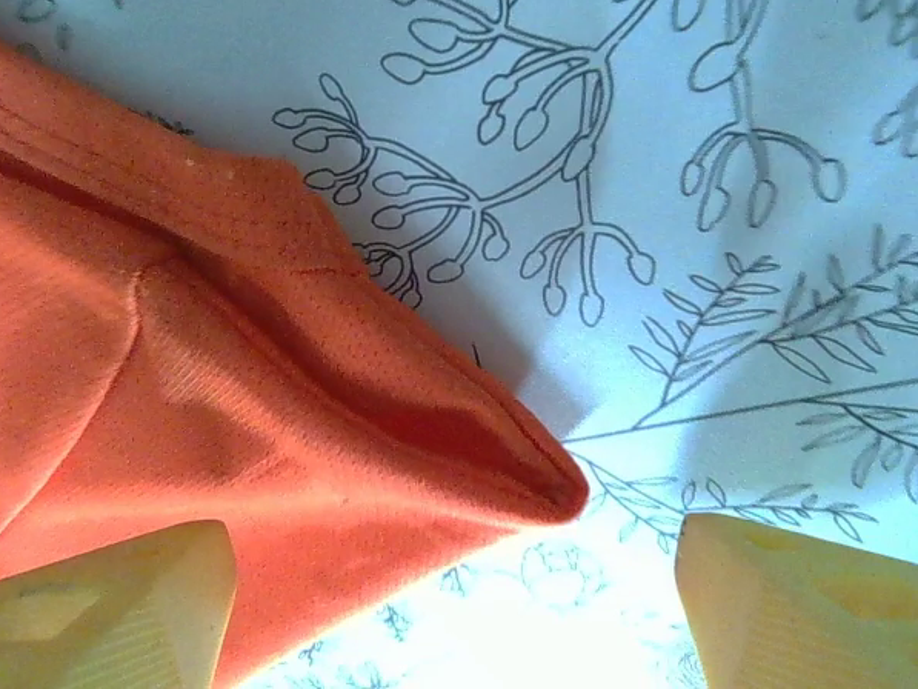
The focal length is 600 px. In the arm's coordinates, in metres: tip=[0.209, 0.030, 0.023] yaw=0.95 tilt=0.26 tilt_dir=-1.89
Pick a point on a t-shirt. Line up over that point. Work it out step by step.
T-shirt: pixel (337, 412)
Spot straight below the gripper: (462, 526)
Offset right in the picture ≈ -0.021 m
Offset up in the picture ≈ 0.017 m
Picture right, in the arm's axes = (cos(yaw), sin(yaw)) = (cos(0.95), sin(0.95)) = (0.582, 0.813)
Picture up, in the arm's axes = (-sin(yaw), cos(yaw)) = (-0.813, 0.582)
Move = offset right × picture right + offset up × picture up = -0.021 × (0.582, 0.813) + 0.017 × (-0.813, 0.582) = (-0.026, -0.007) m
Target = tip + move = (0.209, 0.030) + (-0.026, -0.007) = (0.183, 0.023) m
Length of the move = √((-0.026)² + (-0.007)²) = 0.027 m
Lined up already (within 0.02 m)? 0.027 ≥ 0.02, so no
